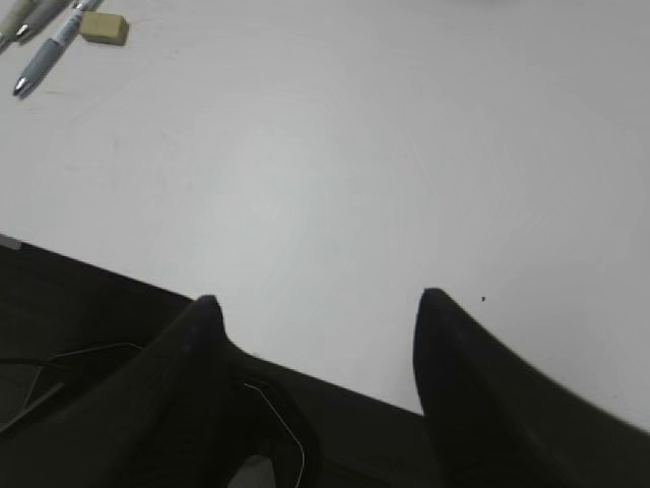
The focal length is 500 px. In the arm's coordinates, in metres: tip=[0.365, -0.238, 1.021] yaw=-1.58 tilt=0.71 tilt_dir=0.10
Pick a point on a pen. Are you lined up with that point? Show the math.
Pen: pixel (55, 46)
Where the gripper would land if it went straight down: (347, 353)
Gap right in the image ≈ -0.231 m
Gap up in the image ≈ 0.246 m
Image right, in the arm's axes = (cos(yaw), sin(yaw)) = (cos(-1.58), sin(-1.58)) = (-0.009, -1.000)
Image up, in the arm's axes = (-sin(yaw), cos(yaw)) = (1.000, -0.009)
Move = gap right × image right + gap up × image up = -0.231 × (-0.009, -1.000) + 0.246 × (1.000, -0.009) = (0.248, 0.229) m
New position = tip + move = (0.365, -0.238) + (0.248, 0.229) = (0.613, -0.009) m
Length of the move = √(0.248² + 0.229²) = 0.338 m
Lined up (within 0.02 m)? 0.338 ≥ 0.02, so no
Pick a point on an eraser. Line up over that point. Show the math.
Eraser: pixel (100, 27)
Where the gripper would land if it went straight down: (347, 353)
Gap right in the image ≈ -0.192 m
Gap up in the image ≈ 0.258 m
Image right, in the arm's axes = (cos(yaw), sin(yaw)) = (cos(-1.58), sin(-1.58)) = (-0.009, -1.000)
Image up, in the arm's axes = (-sin(yaw), cos(yaw)) = (1.000, -0.009)
Move = gap right × image right + gap up × image up = -0.192 × (-0.009, -1.000) + 0.258 × (1.000, -0.009) = (0.260, 0.190) m
New position = tip + move = (0.365, -0.238) + (0.260, 0.190) = (0.625, -0.048) m
Length of the move = √(0.260² + 0.190²) = 0.322 m
Lined up already (within 0.02 m)? 0.322 ≥ 0.02, so no
